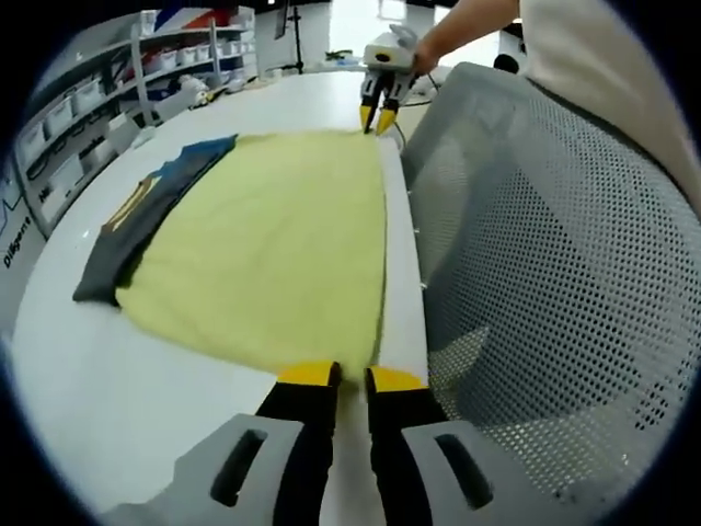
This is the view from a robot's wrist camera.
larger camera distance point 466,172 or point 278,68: Point 278,68.
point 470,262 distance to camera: 5.5 in.
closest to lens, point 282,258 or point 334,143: Point 282,258.
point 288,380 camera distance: 3.4 in.
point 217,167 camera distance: 11.1 in.
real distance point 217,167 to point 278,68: 73.5 in.
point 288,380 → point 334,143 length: 12.6 in.
